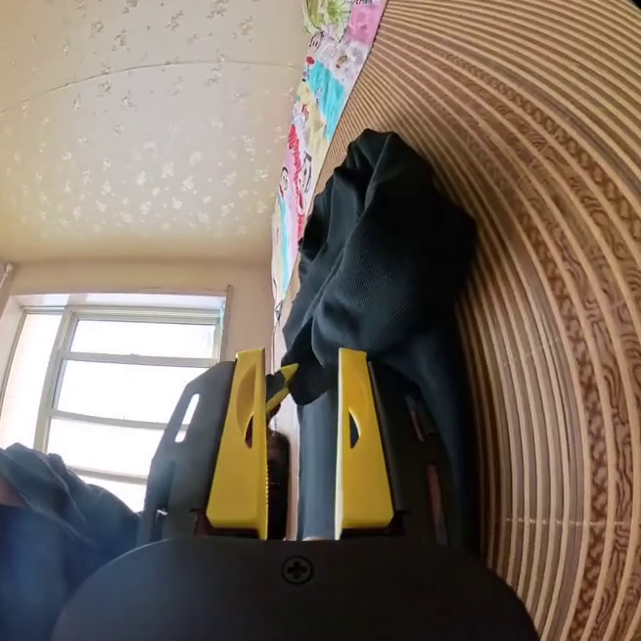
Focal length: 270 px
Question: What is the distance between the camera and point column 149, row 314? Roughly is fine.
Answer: It's 79 inches away.

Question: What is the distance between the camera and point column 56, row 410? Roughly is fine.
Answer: It's 57 inches away.

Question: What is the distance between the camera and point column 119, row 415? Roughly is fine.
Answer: It's 63 inches away.

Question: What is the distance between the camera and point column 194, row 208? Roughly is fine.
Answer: It's 65 inches away.

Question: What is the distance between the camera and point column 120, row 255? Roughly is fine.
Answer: It's 74 inches away.

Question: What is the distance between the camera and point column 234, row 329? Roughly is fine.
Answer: It's 74 inches away.

